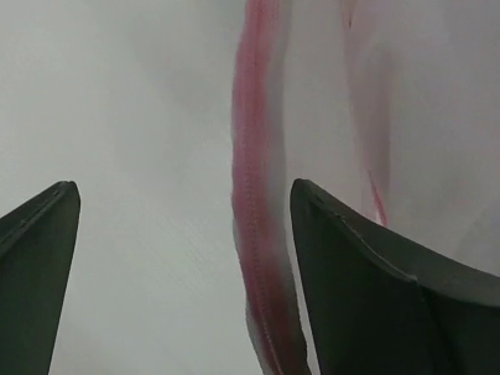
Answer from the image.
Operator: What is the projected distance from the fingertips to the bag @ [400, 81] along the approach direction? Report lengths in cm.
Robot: Something like 7cm.
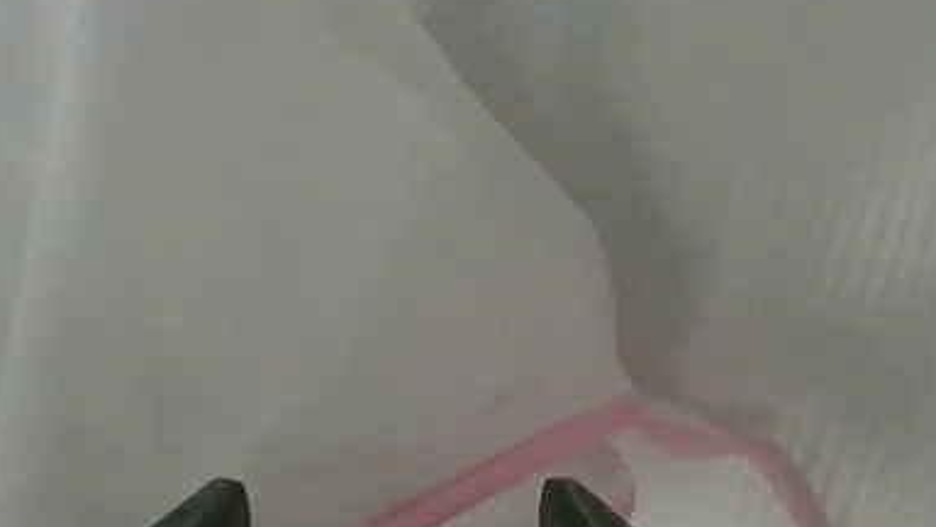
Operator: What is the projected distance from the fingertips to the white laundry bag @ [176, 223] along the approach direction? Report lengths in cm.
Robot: Something like 4cm.
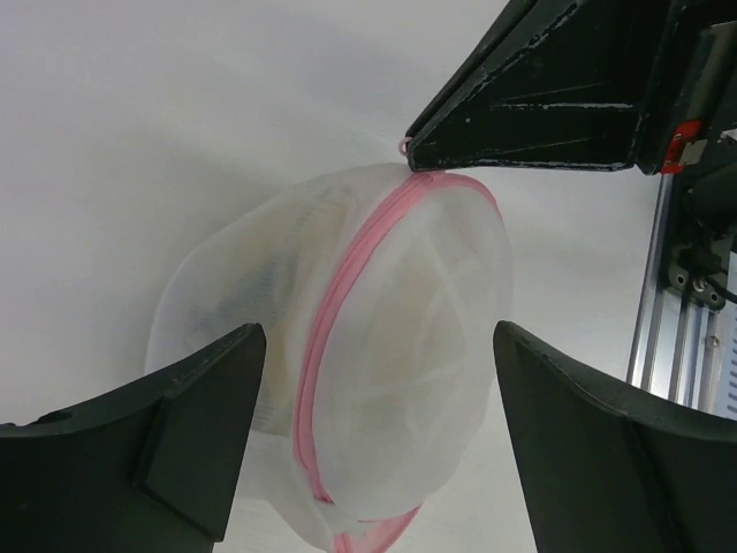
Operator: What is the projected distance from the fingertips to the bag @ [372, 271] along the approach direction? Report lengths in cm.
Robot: Something like 3cm.
